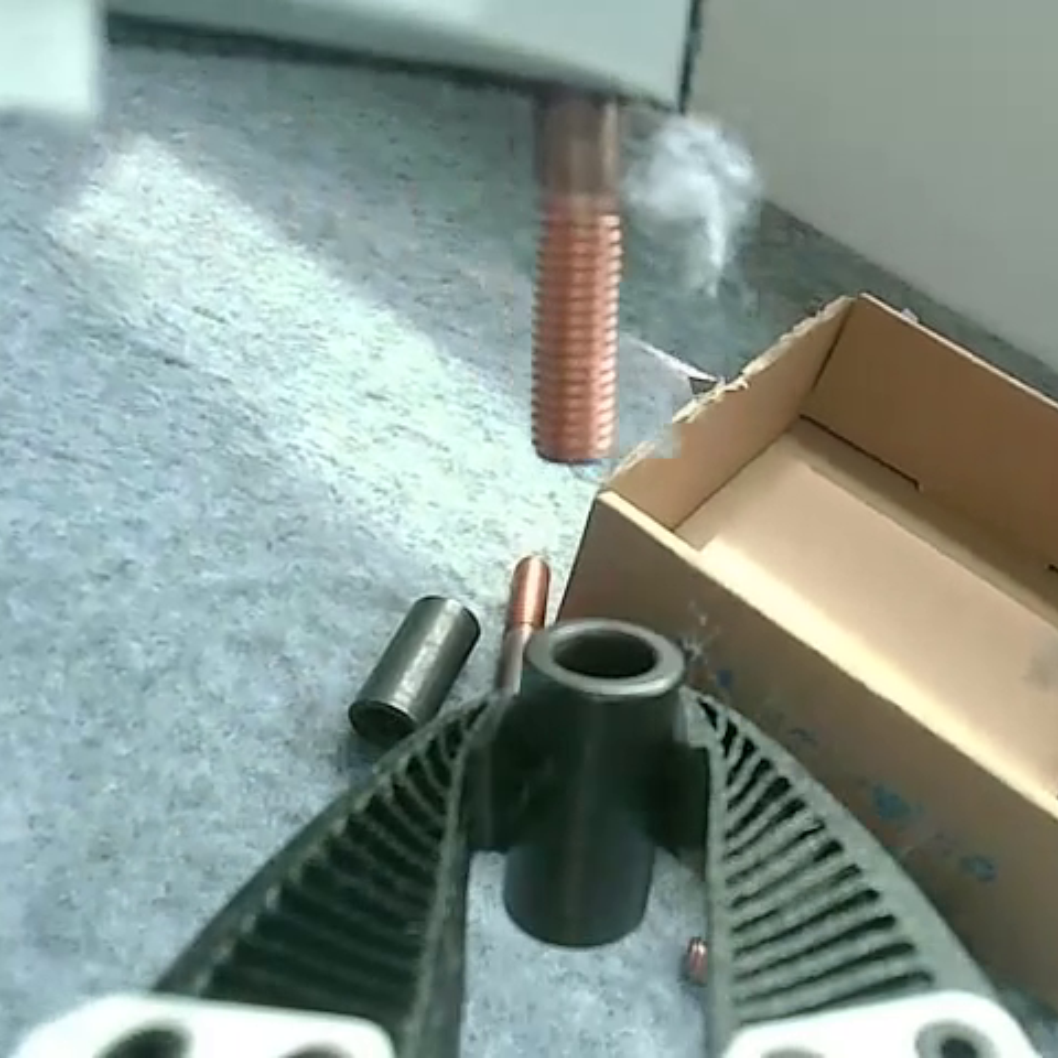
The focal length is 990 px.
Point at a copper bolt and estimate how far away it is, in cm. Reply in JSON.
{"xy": [578, 126], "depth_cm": 11.8}
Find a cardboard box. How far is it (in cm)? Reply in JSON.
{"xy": [915, 563], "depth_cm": 31.8}
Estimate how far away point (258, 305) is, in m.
0.326
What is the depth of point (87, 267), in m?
0.316
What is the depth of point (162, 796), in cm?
20.2
